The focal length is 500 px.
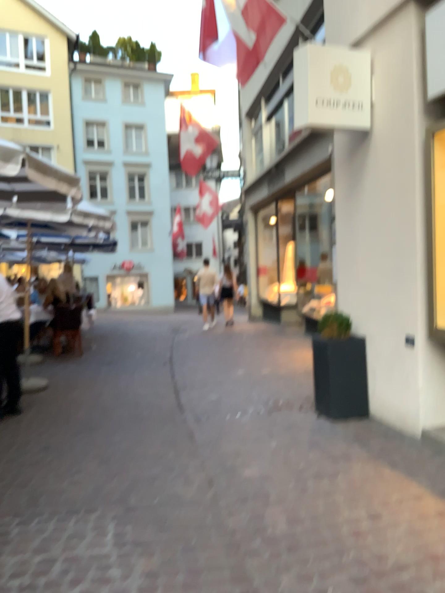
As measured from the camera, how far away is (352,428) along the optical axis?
399 centimetres

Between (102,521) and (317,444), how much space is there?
1681 mm

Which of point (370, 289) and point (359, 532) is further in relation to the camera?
point (370, 289)

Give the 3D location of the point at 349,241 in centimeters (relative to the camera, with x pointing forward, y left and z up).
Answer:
(454, -117, 45)

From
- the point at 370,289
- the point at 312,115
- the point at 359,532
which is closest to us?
the point at 359,532

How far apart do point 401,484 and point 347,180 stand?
265 cm

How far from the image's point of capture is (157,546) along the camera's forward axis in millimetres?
2438

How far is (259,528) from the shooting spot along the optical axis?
8.50 feet

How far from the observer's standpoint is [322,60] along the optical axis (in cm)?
380

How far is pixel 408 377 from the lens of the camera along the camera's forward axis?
3725mm

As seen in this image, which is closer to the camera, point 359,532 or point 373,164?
point 359,532

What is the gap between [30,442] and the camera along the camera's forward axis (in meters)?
3.91

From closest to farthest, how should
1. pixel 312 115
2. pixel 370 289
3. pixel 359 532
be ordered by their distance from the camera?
pixel 359 532, pixel 312 115, pixel 370 289

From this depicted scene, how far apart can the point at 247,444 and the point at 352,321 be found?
1.61 meters

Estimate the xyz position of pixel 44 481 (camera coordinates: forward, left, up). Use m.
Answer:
(3.19, 1.13, -1.22)

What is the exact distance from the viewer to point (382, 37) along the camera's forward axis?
3895mm

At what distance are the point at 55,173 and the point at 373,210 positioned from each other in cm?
250

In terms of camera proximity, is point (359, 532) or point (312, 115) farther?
point (312, 115)

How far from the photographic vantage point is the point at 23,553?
2.37 meters

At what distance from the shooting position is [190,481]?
3.16m

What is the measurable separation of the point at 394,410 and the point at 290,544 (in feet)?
6.08

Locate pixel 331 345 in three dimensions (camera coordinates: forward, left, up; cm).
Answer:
(431, -95, -48)

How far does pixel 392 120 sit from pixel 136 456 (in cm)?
311
